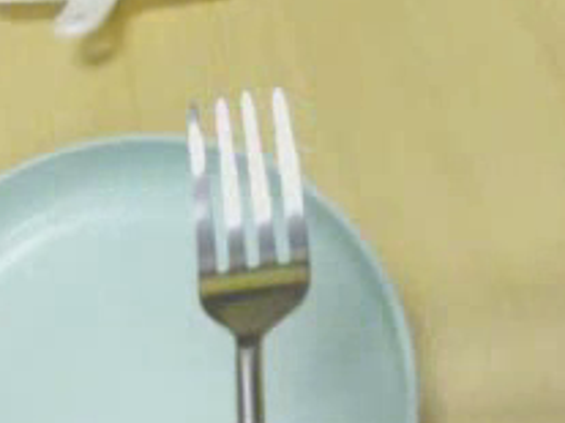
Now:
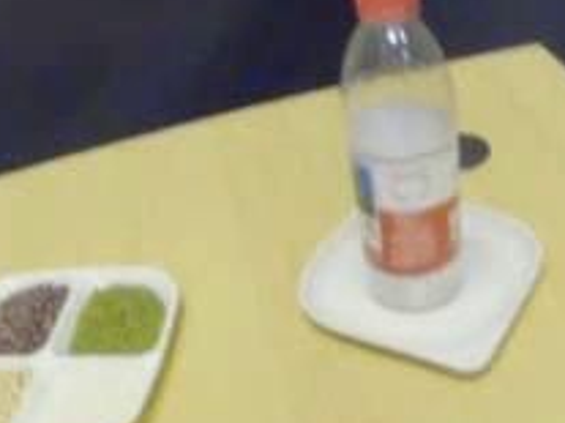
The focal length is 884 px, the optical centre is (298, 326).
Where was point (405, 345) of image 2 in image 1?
out of view
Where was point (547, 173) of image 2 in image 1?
out of view
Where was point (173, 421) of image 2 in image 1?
out of view
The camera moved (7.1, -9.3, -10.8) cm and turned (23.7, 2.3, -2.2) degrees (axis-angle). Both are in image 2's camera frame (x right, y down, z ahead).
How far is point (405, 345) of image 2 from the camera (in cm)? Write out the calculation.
In image 1: out of view, so can't triangulate
Estimated depth ≈ 51.3 cm
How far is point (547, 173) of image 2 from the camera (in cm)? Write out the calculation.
In image 1: out of view, so can't triangulate
Estimated depth ≈ 64.3 cm
